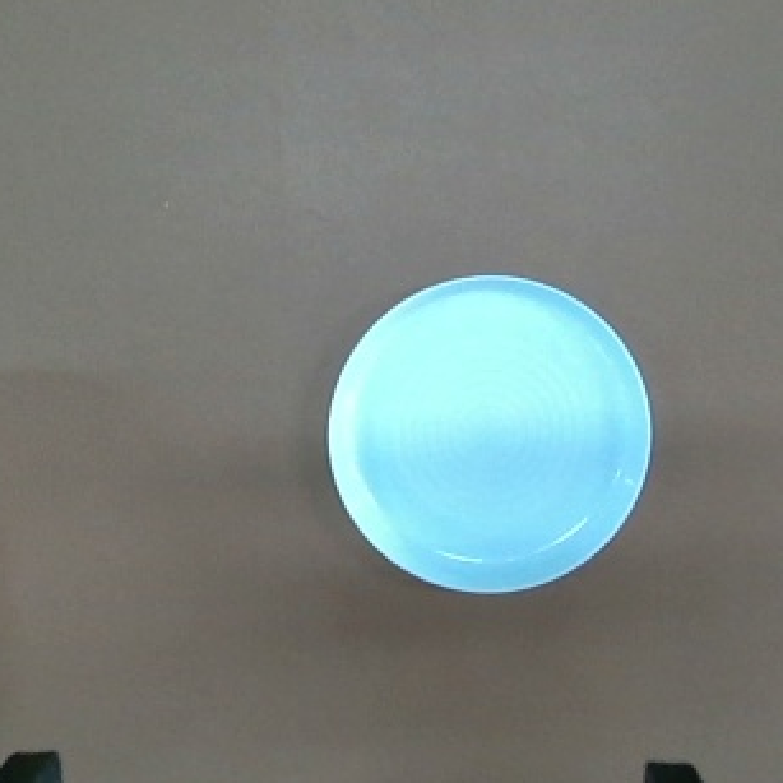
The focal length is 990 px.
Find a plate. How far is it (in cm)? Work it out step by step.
Position in the image: (490, 422)
Edge pixels: (330, 434), (649, 434)
Span in the image = 649 − 330 = 319 px
Real span ≈ 18.5 cm
Distance from the camera = focal length × real span / span in the image = 990 × 18.5 / 319 = 57.4 cm
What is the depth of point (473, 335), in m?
0.57
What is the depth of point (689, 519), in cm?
59.2
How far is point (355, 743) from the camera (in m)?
0.62
